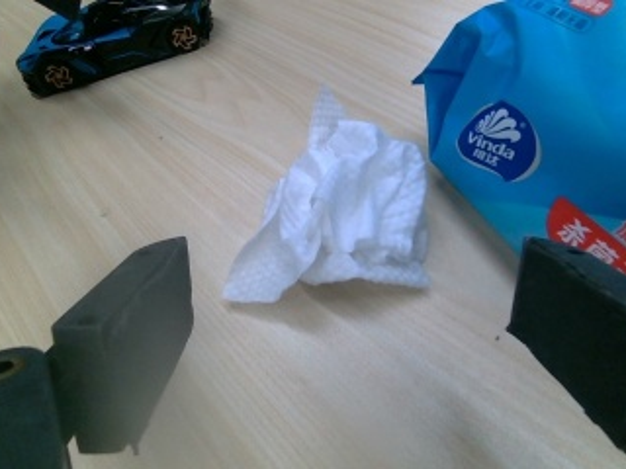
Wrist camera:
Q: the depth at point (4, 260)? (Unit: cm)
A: 20.9
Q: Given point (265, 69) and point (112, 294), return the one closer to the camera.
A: point (112, 294)
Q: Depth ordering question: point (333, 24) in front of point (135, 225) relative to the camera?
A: No.
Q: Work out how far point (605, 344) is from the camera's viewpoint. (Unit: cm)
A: 6.9
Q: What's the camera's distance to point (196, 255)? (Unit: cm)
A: 19.3
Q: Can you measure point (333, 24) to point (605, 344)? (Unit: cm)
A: 28.1
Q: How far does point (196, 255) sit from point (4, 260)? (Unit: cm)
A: 10.1
